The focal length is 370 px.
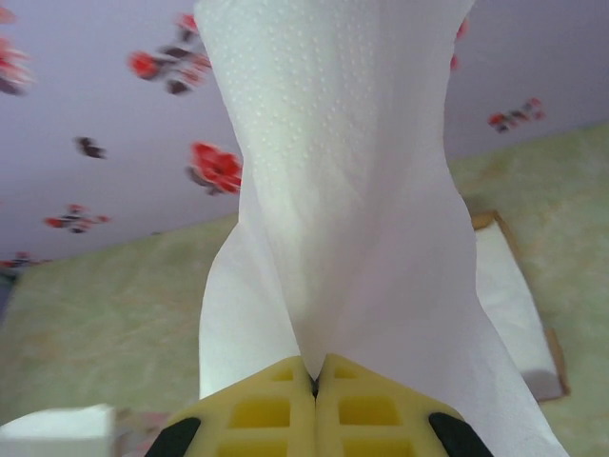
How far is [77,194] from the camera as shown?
0.597 meters

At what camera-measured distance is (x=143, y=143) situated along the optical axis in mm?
508

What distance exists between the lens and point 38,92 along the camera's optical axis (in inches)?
17.05

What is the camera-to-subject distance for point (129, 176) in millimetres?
565

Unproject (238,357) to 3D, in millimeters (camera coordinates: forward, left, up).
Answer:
(153, 28, -53)

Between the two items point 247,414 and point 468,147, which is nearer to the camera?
point 247,414

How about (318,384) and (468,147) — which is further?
(468,147)

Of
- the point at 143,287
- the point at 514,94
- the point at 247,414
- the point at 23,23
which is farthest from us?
the point at 143,287

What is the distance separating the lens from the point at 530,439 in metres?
0.148

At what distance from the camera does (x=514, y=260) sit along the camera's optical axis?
42.3 cm

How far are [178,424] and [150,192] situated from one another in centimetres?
59.4

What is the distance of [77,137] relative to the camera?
494 millimetres

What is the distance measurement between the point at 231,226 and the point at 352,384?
589mm

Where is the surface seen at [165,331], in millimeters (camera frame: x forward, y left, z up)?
(587, 226, -163)

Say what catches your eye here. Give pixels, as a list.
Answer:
- napkin [333, 190]

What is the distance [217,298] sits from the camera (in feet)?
0.501

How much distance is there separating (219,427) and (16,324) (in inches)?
34.41

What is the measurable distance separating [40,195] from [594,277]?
31.03 inches
